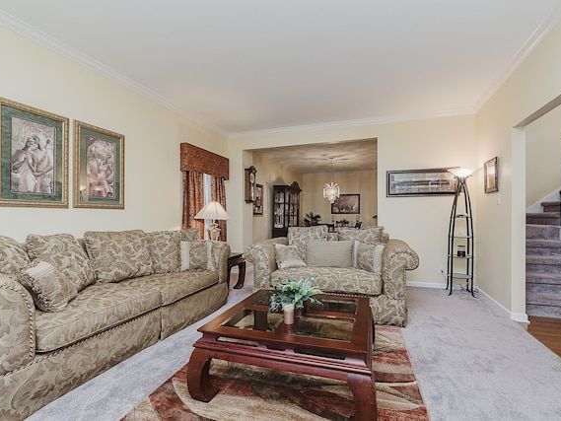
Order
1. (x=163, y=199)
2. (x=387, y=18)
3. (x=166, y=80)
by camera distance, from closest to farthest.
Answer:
(x=387, y=18) < (x=166, y=80) < (x=163, y=199)

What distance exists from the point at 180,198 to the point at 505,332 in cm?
407

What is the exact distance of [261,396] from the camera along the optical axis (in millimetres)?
1732

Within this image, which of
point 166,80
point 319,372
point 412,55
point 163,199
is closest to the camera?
point 319,372

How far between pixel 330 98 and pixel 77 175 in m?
3.01

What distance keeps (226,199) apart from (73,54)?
3.09 meters

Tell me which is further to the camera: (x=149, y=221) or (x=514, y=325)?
(x=149, y=221)

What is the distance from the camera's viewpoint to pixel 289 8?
7.15 ft

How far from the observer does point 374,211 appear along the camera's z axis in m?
8.42

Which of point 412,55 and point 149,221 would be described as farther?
point 149,221

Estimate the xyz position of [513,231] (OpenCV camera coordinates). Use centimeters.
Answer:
(242, 21, 301)

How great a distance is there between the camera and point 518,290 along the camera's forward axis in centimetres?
300

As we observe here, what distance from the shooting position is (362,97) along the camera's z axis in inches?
149

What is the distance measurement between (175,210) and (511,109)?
4.20 metres

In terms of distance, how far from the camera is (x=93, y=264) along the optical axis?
2.63m

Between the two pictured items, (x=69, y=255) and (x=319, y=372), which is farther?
(x=69, y=255)

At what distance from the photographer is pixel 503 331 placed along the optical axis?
2.67 m

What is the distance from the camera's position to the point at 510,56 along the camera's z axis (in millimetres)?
2823

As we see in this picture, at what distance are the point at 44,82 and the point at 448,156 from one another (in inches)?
192

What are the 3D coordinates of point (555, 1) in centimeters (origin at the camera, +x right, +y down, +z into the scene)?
(199, -151, 209)

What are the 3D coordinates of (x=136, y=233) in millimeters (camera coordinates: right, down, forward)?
(-1525, 240, 3120)

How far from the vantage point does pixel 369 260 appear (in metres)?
3.22

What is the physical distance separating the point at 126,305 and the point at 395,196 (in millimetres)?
3889
